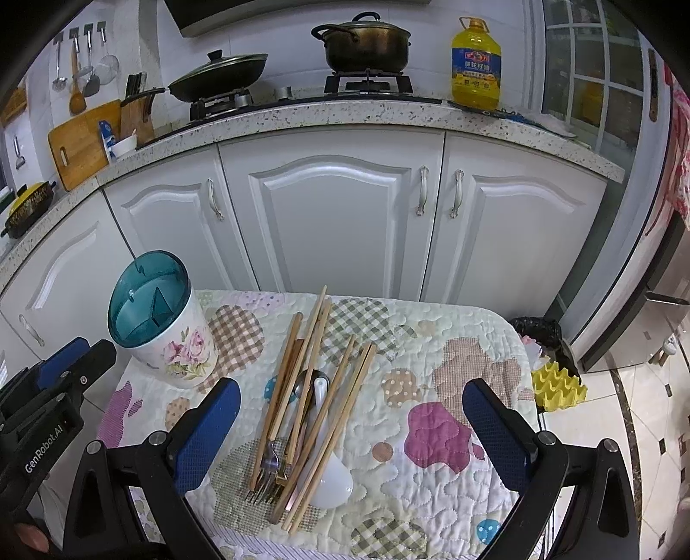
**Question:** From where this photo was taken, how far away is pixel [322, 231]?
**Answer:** 56.6 cm

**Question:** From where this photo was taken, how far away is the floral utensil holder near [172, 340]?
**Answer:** 22.8 cm

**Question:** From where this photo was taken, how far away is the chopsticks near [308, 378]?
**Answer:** 27.9 cm

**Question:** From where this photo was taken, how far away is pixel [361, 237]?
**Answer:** 56.9 cm

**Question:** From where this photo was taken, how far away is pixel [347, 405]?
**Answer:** 27.2 cm

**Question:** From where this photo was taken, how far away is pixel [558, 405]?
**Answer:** 39.4 cm

